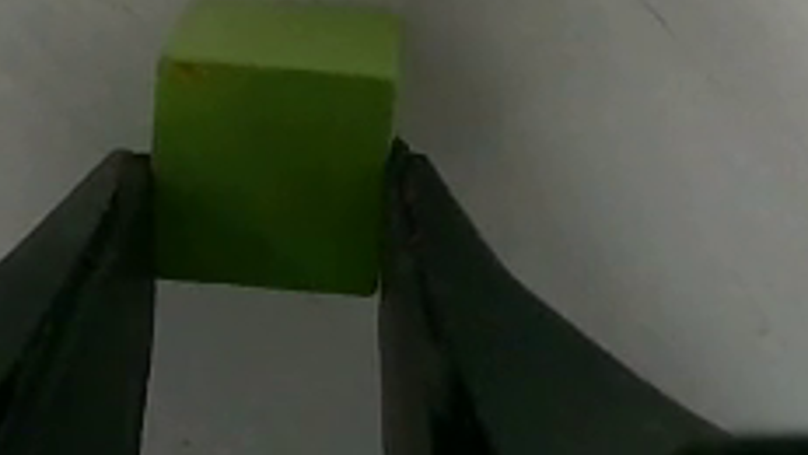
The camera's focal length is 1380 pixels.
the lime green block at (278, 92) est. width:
23 millimeters.
